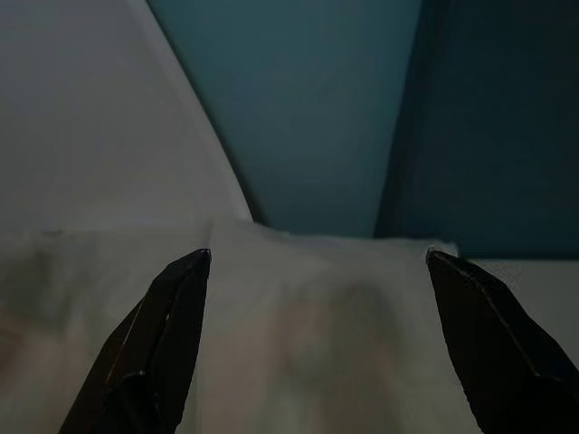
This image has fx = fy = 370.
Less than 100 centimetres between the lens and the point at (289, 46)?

yes

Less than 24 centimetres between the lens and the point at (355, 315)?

no

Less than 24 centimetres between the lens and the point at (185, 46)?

no

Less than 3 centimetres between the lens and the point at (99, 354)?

no

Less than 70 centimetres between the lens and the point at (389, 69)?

yes

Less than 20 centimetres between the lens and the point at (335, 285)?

no

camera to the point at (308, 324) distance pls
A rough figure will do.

Its depth is about 31 centimetres.

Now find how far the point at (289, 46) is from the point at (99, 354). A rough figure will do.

The distance is about 42 centimetres.

